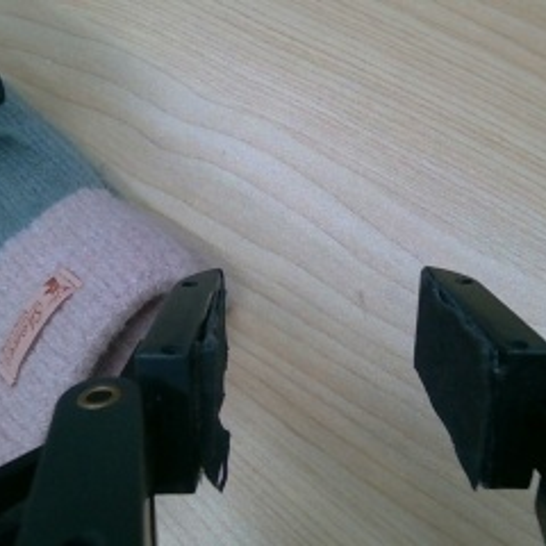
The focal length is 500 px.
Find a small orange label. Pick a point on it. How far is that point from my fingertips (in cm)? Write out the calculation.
Where the fingertips would meet: pixel (320, 301), depth ≈ 11.2 cm
Small orange label: pixel (62, 285), depth ≈ 13.3 cm
Ahead = object depth − fingertip depth = 13.3 − 11.2 = 2.1 cm
Right of the fingertips ≈ -6.8 cm
Down from the fingertips ≈ -0.3 cm
Total distance = √(ahead² + right² + down²) = √(2.1² + (-6.8)² + (-0.3)²) = 7.1 cm
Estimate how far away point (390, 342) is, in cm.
15.8
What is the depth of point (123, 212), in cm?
15.1
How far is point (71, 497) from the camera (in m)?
0.051
